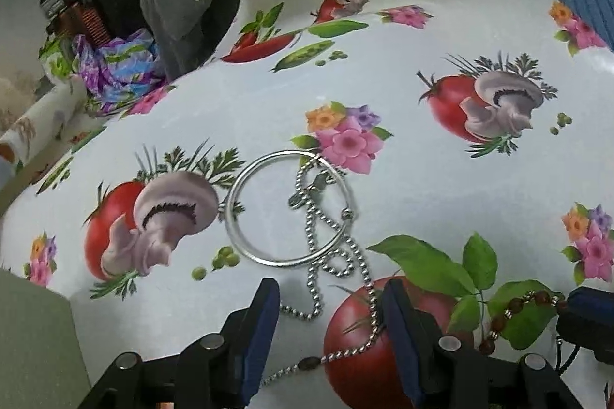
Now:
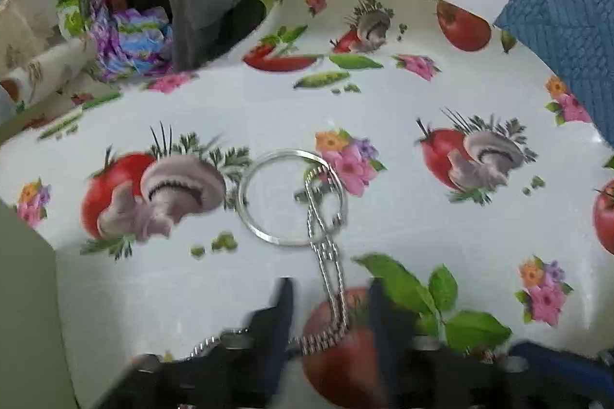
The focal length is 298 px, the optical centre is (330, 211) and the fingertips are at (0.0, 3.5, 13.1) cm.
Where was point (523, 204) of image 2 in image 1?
[553, 147]
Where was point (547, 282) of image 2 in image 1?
[595, 231]
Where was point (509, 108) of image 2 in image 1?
[515, 43]
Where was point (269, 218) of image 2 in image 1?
[270, 225]
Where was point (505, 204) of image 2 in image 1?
[534, 149]
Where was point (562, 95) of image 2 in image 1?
[570, 21]
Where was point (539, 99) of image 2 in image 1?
[546, 29]
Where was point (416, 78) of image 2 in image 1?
[407, 28]
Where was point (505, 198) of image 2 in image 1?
[533, 142]
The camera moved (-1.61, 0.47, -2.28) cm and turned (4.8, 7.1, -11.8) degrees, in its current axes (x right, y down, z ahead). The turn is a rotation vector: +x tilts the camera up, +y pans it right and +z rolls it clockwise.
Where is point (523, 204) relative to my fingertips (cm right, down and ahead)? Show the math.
Same point in image 1: (553, 147)
Lens distortion: too large to triangulate
Depth by eye ≈ 20.0 cm
Right of the camera ≈ 15.2 cm
Down from the camera ≈ -0.5 cm
Offset = (right, down, depth) − fingertips = (15.2, -0.5, 20.0) − (0.0, 3.5, 13.1) = (15.2, -4.0, 6.9) cm
Between the fingers? no
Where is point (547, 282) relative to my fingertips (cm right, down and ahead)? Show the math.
Same point in image 1: (595, 231)
Lens distortion: too large to triangulate
Depth by eye ≈ 17.2 cm
Right of the camera ≈ 16.0 cm
Down from the camera ≈ 5.2 cm
Offset = (right, down, depth) − fingertips = (16.0, 5.2, 17.2) − (0.0, 3.5, 13.1) = (16.0, 1.7, 4.1) cm
Between the fingers? no
